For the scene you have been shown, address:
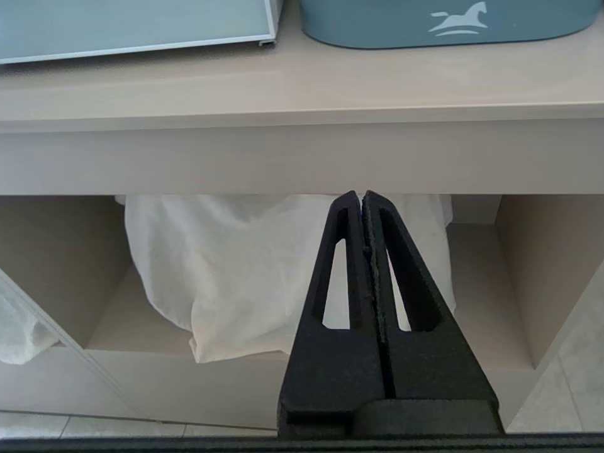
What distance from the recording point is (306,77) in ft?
1.301

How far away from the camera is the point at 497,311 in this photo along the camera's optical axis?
0.739 meters

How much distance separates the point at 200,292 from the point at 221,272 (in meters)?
0.071

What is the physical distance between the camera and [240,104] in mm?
374

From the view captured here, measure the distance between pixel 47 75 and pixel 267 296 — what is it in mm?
427

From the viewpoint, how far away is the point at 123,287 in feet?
2.910

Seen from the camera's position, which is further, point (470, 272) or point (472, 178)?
point (470, 272)

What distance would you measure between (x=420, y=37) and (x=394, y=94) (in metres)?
0.100

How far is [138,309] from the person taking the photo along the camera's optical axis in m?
0.845

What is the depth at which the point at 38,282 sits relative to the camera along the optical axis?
69.7 centimetres

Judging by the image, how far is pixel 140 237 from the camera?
0.667m

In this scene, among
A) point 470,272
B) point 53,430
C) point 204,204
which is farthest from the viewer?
point 53,430

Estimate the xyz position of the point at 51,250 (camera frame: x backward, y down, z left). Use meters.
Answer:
(-0.722, 0.042, 0.428)

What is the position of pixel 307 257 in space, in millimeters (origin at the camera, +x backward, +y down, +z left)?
(-613, 45, -8)

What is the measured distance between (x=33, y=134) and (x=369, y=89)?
0.328 metres

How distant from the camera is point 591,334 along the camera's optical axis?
1.091m

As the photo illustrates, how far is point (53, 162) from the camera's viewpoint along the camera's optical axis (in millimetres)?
440

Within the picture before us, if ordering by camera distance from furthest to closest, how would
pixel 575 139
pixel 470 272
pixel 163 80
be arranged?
pixel 470 272 → pixel 163 80 → pixel 575 139

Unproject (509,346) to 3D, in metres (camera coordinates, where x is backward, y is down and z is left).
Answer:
(-0.692, 0.211, -0.364)

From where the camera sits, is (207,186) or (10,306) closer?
(207,186)

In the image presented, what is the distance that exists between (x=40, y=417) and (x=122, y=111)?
3.642 ft

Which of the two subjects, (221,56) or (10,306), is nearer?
(221,56)

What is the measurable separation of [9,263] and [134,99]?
0.413 meters
